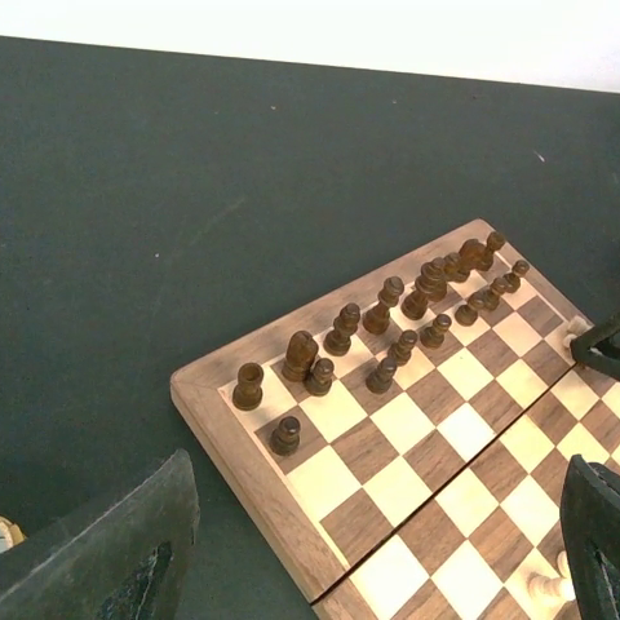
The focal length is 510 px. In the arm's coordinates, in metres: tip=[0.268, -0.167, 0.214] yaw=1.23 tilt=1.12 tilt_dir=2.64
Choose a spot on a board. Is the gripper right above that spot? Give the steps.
Board: at (373, 457)
Going straight down, the gripper lands at: (258, 615)
Gap right in the image: about 0.052 m
Gap up in the image: about 0.079 m
Image right, in the arm's axes = (cos(yaw), sin(yaw)) = (cos(1.23), sin(1.23)) = (0.334, 0.942)
Image up, in the arm's axes = (-sin(yaw), cos(yaw)) = (-0.942, 0.334)
Move = gap right * image right + gap up * image up = 0.052 * (0.334, 0.942) + 0.079 * (-0.942, 0.334) = (-0.057, 0.075) m
Target = tip + move = (0.268, -0.167) + (-0.057, 0.075) = (0.211, -0.092) m
Length of the move = sqrt((-0.057)^2 + 0.075^2) = 0.094 m
Lined up (within 0.02 m)? 0.094 >= 0.02, so no
